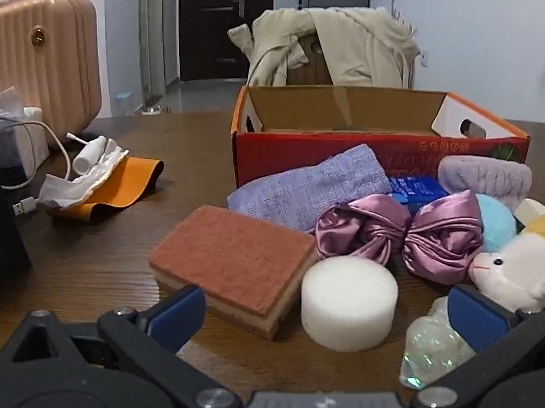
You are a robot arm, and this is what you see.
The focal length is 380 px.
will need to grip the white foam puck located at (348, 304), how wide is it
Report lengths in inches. 2.2 inches.
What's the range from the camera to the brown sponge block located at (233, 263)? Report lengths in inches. 9.1 inches.
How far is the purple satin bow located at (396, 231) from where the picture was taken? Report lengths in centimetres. 27.1 centimetres.
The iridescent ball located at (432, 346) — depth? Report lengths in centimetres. 17.7 centimetres.
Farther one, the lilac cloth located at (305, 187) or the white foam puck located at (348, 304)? The lilac cloth.
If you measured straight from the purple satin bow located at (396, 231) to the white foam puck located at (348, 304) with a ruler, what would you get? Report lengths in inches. 3.1 inches.
